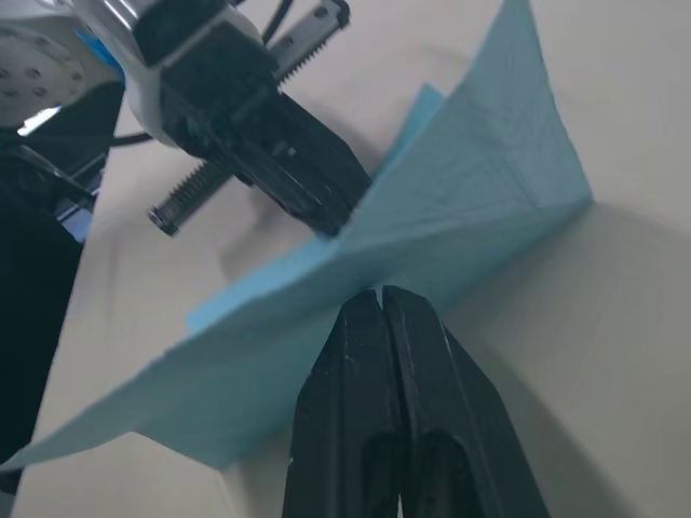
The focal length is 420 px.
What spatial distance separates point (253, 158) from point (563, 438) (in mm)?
129

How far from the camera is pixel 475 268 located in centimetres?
11.4

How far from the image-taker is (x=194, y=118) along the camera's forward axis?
16.0 cm

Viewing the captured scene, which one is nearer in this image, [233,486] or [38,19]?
[233,486]

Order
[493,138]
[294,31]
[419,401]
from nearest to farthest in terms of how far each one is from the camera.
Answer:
1. [419,401]
2. [493,138]
3. [294,31]

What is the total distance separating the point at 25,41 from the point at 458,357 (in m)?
0.248

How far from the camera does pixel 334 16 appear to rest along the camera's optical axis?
0.168m

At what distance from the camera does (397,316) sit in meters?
0.075

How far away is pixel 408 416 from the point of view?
0.060 metres

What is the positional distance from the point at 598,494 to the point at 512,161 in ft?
0.235

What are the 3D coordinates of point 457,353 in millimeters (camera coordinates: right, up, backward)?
(18, -16, -69)

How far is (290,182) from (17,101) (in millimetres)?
182

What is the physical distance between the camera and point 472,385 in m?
0.064

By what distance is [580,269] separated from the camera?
113mm

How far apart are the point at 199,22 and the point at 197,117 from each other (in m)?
0.033

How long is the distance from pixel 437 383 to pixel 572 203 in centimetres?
8.0

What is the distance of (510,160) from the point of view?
90mm

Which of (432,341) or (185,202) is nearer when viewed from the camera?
(432,341)

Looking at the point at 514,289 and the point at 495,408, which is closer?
the point at 495,408

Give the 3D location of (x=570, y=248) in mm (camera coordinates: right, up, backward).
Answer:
(63, 2, -118)

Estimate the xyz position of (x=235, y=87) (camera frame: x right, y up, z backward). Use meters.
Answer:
(-0.041, 0.062, -0.156)

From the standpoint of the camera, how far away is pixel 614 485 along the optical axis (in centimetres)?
8.6

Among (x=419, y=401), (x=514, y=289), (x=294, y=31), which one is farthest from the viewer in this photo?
(x=294, y=31)
